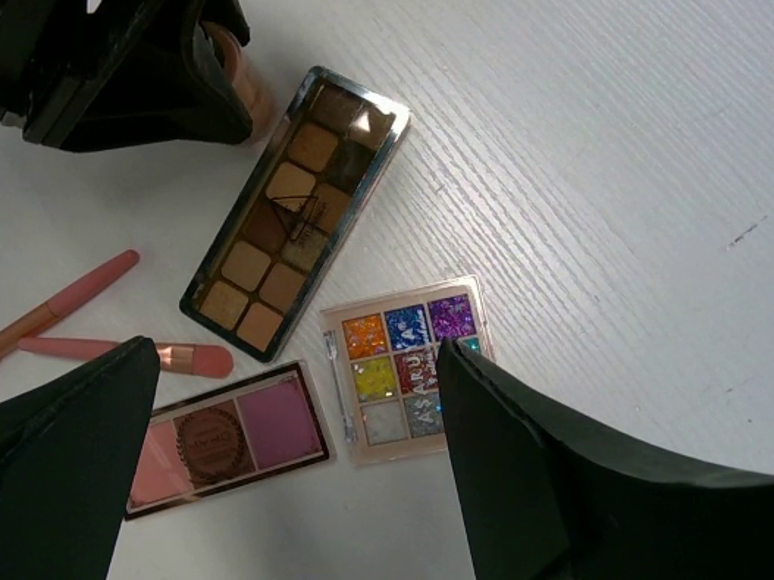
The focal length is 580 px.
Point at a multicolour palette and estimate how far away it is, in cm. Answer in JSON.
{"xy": [384, 339], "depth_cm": 25.3}
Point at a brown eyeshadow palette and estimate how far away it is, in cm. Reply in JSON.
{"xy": [331, 147], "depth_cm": 26.2}
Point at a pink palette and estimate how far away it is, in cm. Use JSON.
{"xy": [250, 430], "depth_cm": 26.1}
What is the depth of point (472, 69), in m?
0.26
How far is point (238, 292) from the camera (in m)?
0.27
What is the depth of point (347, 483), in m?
0.26
